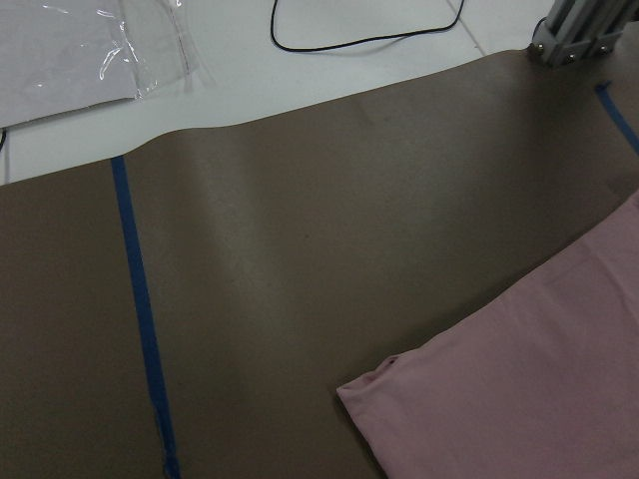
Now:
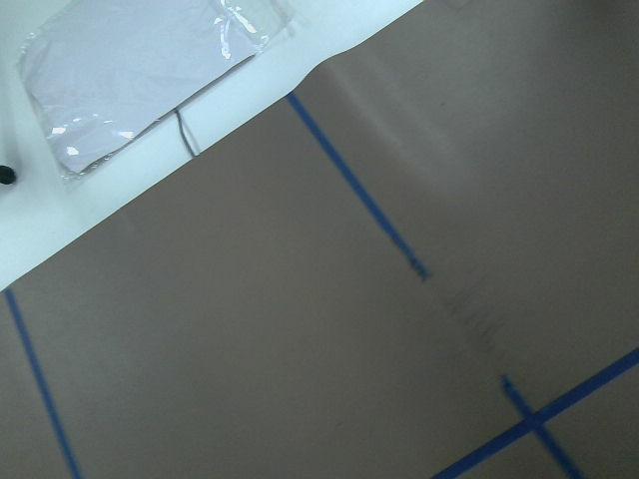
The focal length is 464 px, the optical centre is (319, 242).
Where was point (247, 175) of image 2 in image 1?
[4, 247]
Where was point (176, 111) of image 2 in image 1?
[4, 131]
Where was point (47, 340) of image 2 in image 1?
out of view
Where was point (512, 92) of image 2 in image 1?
[400, 249]
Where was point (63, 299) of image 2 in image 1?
out of view
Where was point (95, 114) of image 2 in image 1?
out of view
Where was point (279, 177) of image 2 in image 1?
[46, 265]
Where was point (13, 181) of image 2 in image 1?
out of view
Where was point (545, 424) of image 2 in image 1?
out of view
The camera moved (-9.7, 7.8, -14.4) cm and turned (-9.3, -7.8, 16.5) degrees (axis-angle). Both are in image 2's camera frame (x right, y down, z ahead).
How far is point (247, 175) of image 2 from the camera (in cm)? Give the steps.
Same point in image 1: (4, 247)
Lens distortion: small
Without the rotation = (4, 247) rotated by (9.3, 7.8, -16.5) degrees = (92, 249)
Parallax in x = 92 - 247 = -155 px
Pixels from centre = 92 - 319 = -227 px
Depth = (focal length × move right - pixels from centre × move ahead) / parallax = (464 × (-9.7) - (-227) × (-14.4)) / (-155) = (-4500.8 - 3268.8) / (-155) = -7769.6 / (-155) = 50.1 cm
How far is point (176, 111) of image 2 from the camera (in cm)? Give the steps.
Same point in image 1: (4, 131)
Lens distortion: small
Without the rotation = (4, 131) rotated by (9.3, 7.8, -16.5) degrees = (52, 145)
Parallax in x = 52 - 176 = -124 px
Pixels from centre = 52 - 319 = -267 px
Depth = (focal length × move right - pixels from centre × move ahead) / parallax = (464 × (-9.7) - (-267) × (-14.4)) / (-124) = (-4500.8 - 3844.8) / (-124) = -8345.6 / (-124) = 67.3 cm
